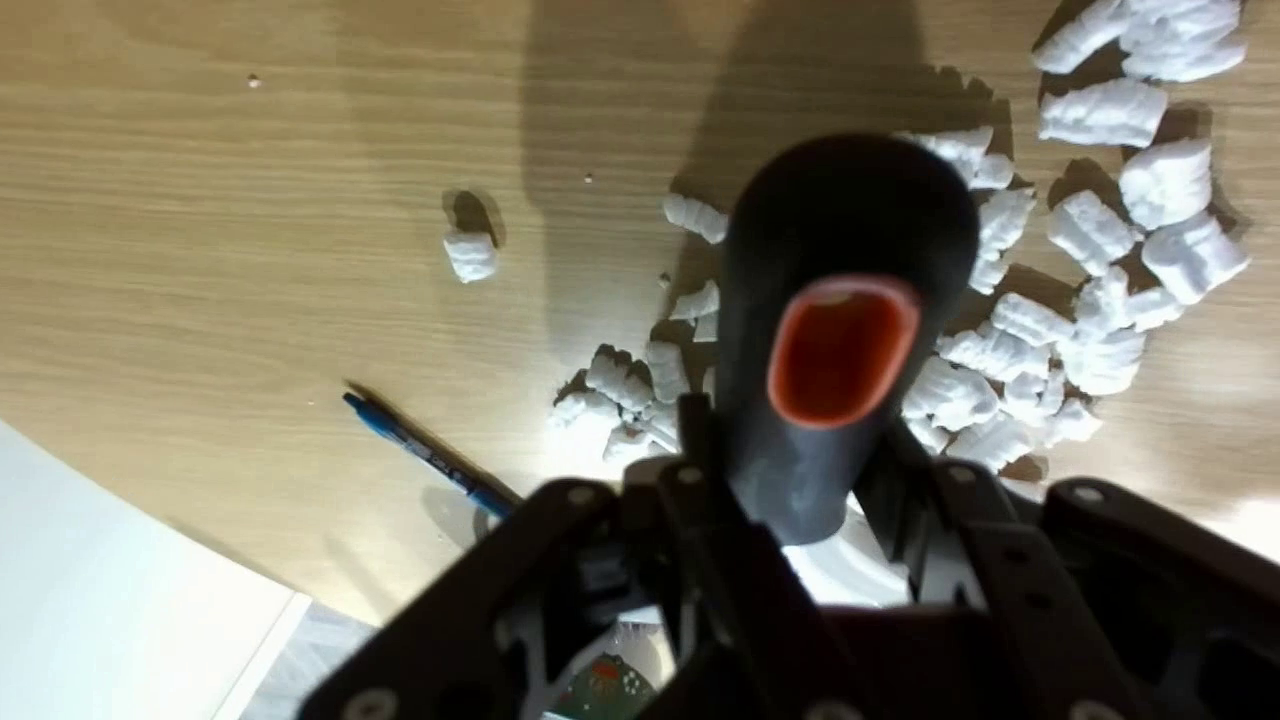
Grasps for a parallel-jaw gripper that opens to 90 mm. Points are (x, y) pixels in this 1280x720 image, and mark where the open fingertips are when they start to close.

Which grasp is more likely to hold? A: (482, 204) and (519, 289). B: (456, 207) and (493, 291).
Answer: B

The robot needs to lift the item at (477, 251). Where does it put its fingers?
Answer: [[429, 219], [515, 284]]

